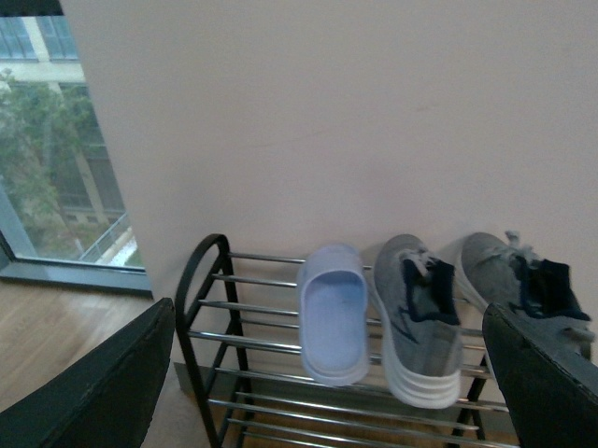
1. So how far away from us is the blue slipper at [334, 314] in this picture?
49.0 centimeters
2. Okay, the spot at pixel [545, 425] versus the spot at pixel [380, 107]: which one's closer to the camera?
The spot at pixel [545, 425]
3. what's the real distance the blue slipper at [334, 314] to the spot at pixel [129, 307]
117.5 centimeters
4. How far from the spot at pixel [336, 57] is the spot at pixel [545, 425]?
49.6 centimeters
5. Depth reading at the spot at pixel [336, 57]?
49.3 centimeters
6. I'm checking: the spot at pixel [152, 126] further than 30 centimeters from the camera?
Yes
7. The spot at pixel [129, 307] is how far from the camera?
141.7 centimeters
8. In three-dimensional space, how far apart are the spot at pixel [152, 126] and the spot at pixel [126, 430]?
57.4 centimeters
